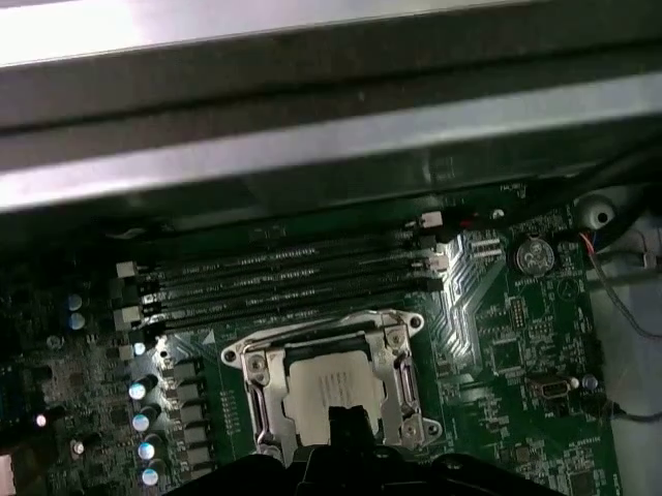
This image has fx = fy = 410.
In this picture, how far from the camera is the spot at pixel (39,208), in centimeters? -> 5.6 cm.
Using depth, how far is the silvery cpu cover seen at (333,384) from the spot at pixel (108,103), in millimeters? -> 168 mm.
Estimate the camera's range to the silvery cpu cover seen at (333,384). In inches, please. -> 7.7 in.
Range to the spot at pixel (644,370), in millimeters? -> 231 mm.
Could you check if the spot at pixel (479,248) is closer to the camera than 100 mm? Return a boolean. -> False
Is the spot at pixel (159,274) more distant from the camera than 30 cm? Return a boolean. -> False
